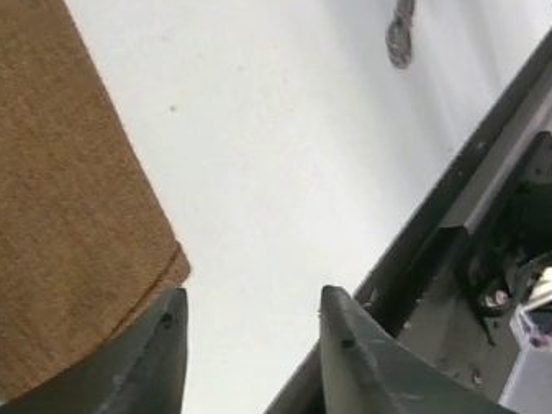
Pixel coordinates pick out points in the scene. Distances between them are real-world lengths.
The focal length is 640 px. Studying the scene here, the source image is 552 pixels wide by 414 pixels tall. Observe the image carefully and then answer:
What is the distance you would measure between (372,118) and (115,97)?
172 millimetres

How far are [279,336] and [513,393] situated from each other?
255mm

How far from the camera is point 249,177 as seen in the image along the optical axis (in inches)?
11.43

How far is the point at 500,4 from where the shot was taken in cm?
51.2

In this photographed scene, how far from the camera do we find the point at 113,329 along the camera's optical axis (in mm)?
209

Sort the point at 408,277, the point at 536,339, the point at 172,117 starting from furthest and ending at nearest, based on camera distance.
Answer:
the point at 536,339 → the point at 408,277 → the point at 172,117

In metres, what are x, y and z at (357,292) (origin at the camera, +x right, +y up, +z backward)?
(0.045, -0.047, -0.353)

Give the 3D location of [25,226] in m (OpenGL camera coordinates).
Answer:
(-0.074, -0.006, -0.187)

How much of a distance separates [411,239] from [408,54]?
0.377 ft

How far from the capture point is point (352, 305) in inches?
5.24

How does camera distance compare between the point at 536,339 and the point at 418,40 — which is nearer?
the point at 418,40

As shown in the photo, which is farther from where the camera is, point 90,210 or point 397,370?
point 90,210

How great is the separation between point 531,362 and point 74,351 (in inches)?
15.96

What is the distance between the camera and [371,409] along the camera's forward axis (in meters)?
0.083

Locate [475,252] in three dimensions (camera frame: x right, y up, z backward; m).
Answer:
(0.132, -0.031, -0.427)

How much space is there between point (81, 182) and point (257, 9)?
14.4 cm

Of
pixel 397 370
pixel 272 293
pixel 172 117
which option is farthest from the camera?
pixel 272 293

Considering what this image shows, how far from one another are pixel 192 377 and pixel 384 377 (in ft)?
0.582

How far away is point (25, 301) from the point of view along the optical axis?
0.609 ft

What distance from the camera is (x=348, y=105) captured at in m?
0.351

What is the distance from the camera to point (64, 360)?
0.195m

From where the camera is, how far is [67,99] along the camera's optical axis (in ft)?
0.657
